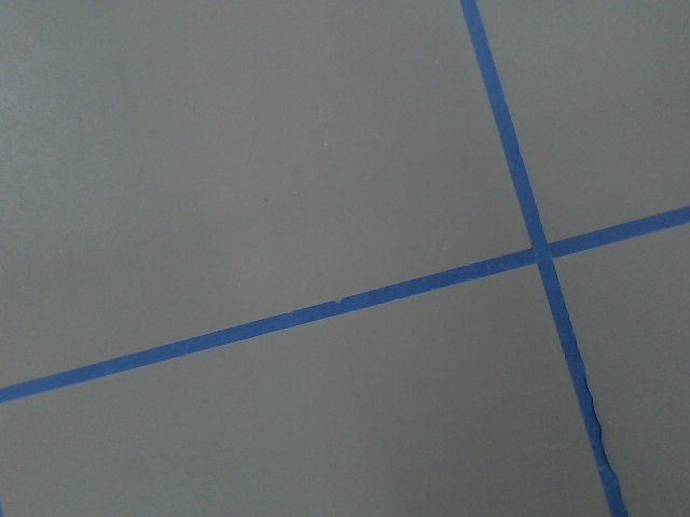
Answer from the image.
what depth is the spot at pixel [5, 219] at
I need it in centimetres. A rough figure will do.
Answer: 36
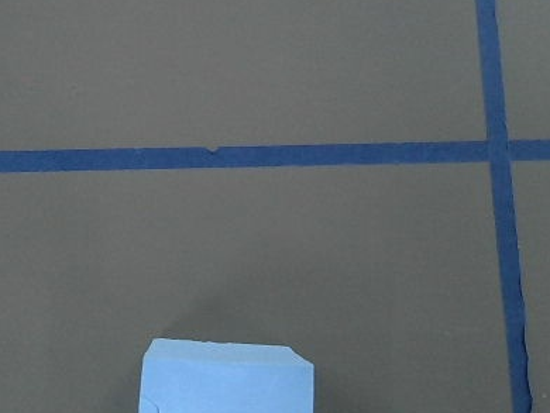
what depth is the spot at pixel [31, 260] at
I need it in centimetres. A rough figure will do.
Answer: 29
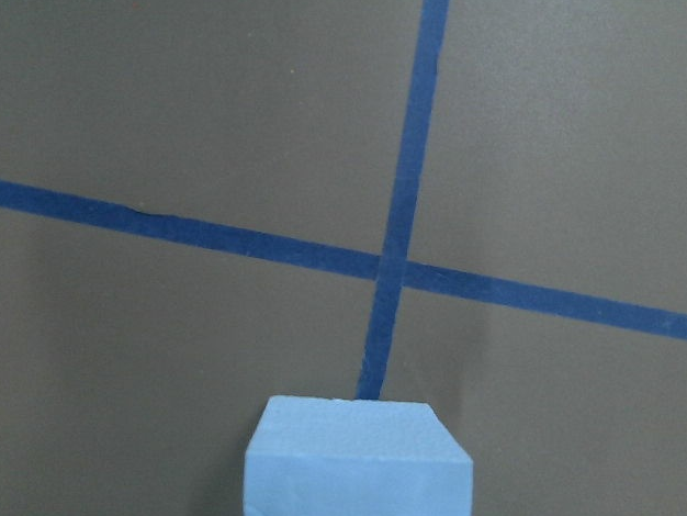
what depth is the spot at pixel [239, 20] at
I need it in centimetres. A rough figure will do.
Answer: 20
